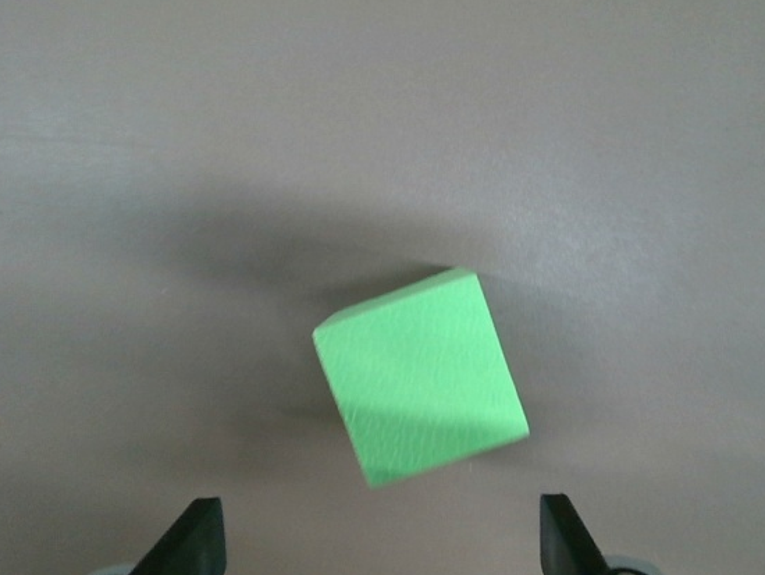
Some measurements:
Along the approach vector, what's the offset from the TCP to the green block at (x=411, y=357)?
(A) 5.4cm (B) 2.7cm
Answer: B
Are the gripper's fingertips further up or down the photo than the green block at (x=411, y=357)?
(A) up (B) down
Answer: B
